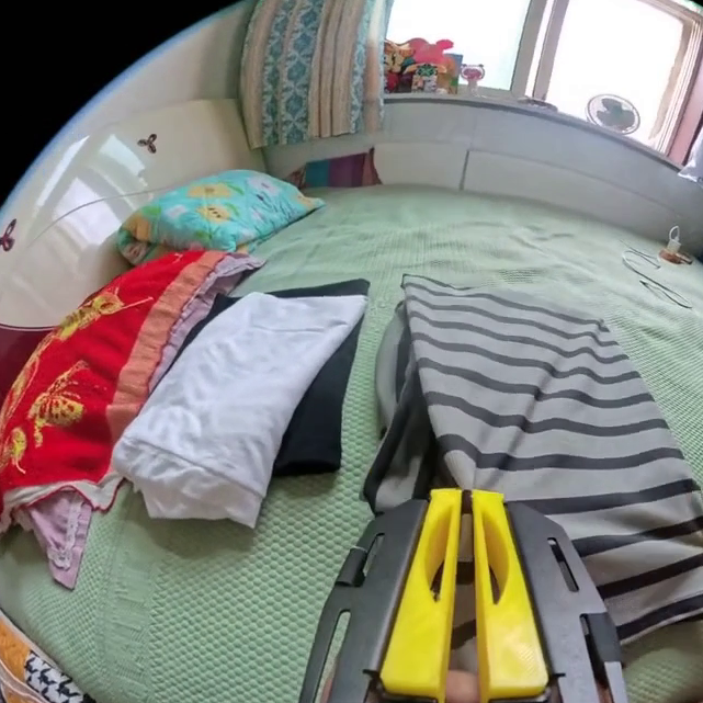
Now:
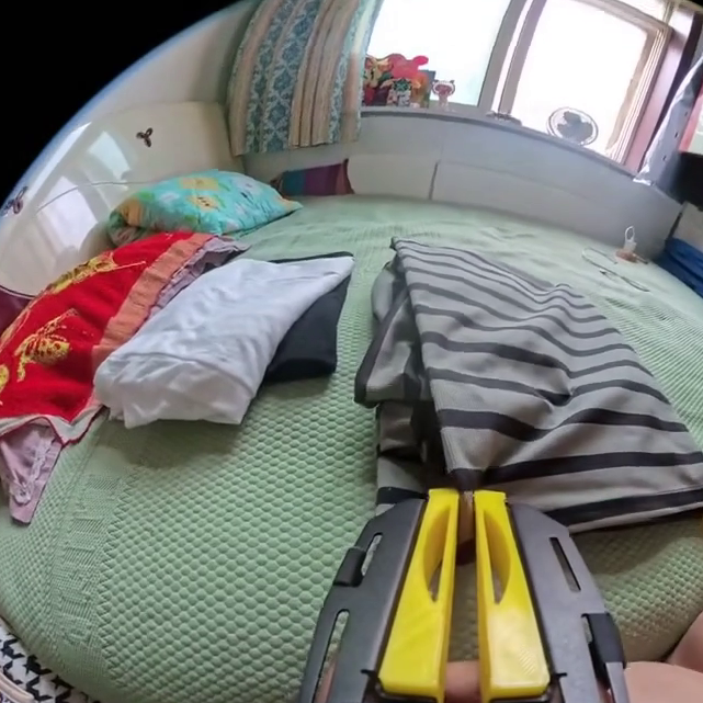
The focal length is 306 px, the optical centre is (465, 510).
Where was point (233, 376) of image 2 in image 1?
[240, 484]
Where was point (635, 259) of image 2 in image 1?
[679, 260]
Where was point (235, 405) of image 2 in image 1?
[247, 511]
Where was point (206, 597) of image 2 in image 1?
[243, 683]
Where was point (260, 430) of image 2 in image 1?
[273, 530]
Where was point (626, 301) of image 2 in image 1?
[666, 327]
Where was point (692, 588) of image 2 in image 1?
[665, 691]
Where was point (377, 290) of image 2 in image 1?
[386, 351]
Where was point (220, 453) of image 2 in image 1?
[240, 550]
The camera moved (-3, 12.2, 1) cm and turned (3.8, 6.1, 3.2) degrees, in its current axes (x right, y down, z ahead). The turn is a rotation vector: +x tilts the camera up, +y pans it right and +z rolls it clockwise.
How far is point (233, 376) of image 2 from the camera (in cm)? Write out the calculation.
Match in image 1: (240, 484)
Lens distortion: too large to triangulate
Depth: about 21.1 cm
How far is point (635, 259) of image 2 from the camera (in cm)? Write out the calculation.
Match in image 1: (679, 260)
Lens distortion: too large to triangulate
Depth: about 114.6 cm
